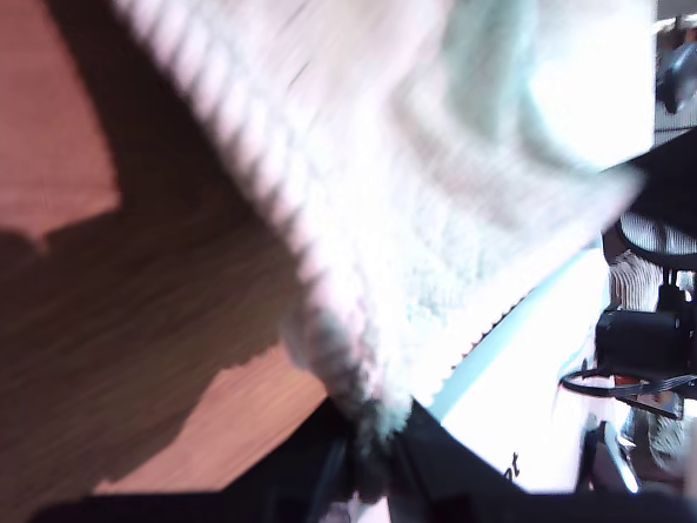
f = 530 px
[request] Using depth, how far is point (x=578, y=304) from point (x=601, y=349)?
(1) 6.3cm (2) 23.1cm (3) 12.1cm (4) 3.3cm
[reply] 1
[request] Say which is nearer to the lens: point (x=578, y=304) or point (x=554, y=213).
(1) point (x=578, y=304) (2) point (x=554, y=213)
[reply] 2
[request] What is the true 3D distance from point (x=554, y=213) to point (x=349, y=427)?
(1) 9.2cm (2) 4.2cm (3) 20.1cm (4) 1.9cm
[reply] 3
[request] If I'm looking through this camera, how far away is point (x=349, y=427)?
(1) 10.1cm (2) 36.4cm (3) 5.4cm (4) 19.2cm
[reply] 1
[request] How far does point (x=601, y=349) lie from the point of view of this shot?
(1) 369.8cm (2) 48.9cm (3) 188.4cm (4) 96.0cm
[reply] 2
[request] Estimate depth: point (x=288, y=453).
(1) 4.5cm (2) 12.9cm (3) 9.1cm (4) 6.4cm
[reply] 3
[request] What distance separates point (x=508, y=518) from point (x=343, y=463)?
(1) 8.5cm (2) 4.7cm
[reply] 2
